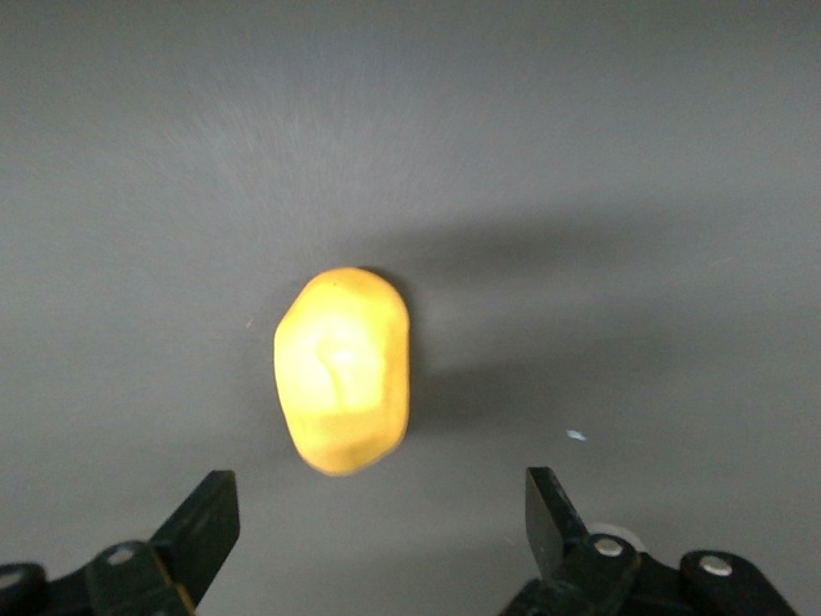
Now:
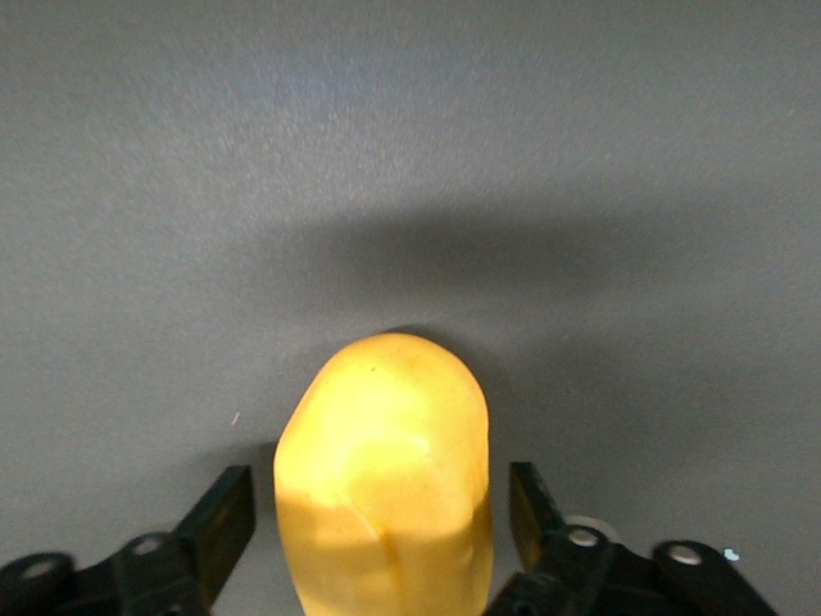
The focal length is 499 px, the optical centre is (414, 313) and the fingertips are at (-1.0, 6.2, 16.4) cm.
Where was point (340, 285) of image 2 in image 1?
[322, 239]
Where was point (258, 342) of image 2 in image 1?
[267, 273]
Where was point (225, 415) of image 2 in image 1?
[241, 321]
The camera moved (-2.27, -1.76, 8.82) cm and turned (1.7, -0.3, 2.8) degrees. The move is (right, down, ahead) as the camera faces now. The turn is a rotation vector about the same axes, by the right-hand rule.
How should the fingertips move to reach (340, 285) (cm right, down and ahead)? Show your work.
Same point in image 1: (322, 239)
Lens distortion: small
Corrected for the turn = (322, 239) rotated by (-1.7, 0.3, -2.8) degrees = (322, 259)
Parallax in y = 259 - 285 = -26 px
Pixels from centre = 259 - 313 = -54 px
Depth = (focal length * move down - pixels from centre * move ahead) / parallax = (499 * (-1.76) - (-54) * 8.82) / (-26) = (-878.24 - (-476.28)) / (-26) = -401.96 / (-26) = 15.5 cm
Right of the camera = (x - centre x) * depth / focal length = (340 - 414) * 15.5 / 499 = -2.3 cm
Down from the camera = (y - centre y) * depth / focal length = (285 - 313) * 15.5 / 499 = -0.9 cm
From the fingertips = (right, down, depth) - fingertips = (-2.3, -0.9, 15.5) - (-1.0, 6.2, 16.4) = (-1.3, -7.1, -0.9) cm
Between the fingers? no
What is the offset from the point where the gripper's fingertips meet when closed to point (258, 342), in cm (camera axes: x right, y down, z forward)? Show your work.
Same point in image 1: (267, 273)
Lens distortion: small
Corrected for the turn = (267, 273) rotated by (-1.7, 0.3, -2.8) degrees = (269, 295)
Parallax in y = 295 - 342 = -47 px
Pixels from centre = 295 - 313 = -18 px
Depth = (focal length * move down - pixels from centre * move ahead) / parallax = (499 * (-1.76) - (-18) * 8.82) / (-47) = (-878.24 - (-158.76)) / (-47) = -719.48 / (-47) = 15.3 cm
Right of the camera = (x - centre x) * depth / focal length = (258 - 414) * 15.3 / 499 = -4.8 cm
Down from the camera = (y - centre y) * depth / focal length = (342 - 313) * 15.3 / 499 = 0.9 cm
From the fingertips = (right, down, depth) - fingertips = (-4.8, 0.9, 15.3) - (-1.0, 6.2, 16.4) = (-3.8, -5.3, -1.1) cm
Between the fingers? no
